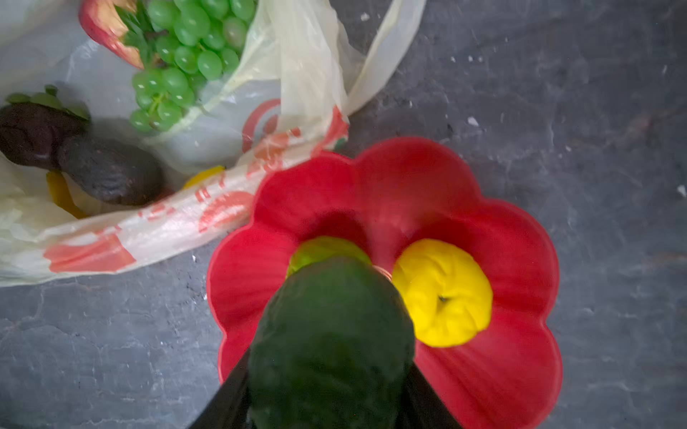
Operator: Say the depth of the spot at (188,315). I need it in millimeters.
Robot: Around 252 millimeters.
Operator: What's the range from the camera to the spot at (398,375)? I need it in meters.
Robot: Around 0.069 meters.
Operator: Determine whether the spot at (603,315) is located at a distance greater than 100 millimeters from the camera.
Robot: Yep.
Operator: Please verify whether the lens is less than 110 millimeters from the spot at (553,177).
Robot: Nope.
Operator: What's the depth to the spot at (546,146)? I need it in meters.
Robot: Around 0.194 meters.
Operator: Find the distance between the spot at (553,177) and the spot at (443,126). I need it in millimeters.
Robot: Around 96 millimeters.
